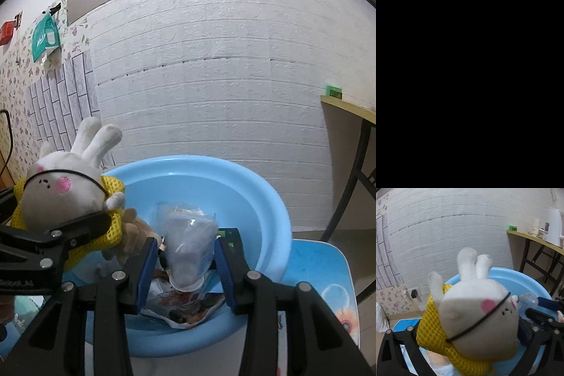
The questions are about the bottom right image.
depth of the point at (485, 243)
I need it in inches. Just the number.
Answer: 24.6
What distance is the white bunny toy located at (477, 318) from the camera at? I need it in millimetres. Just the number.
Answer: 60
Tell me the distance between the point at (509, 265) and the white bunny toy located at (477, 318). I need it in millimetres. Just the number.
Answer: 875
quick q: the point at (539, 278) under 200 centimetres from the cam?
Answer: Yes.
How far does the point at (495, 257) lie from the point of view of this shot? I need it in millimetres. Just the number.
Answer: 717
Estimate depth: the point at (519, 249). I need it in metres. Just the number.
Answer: 0.735
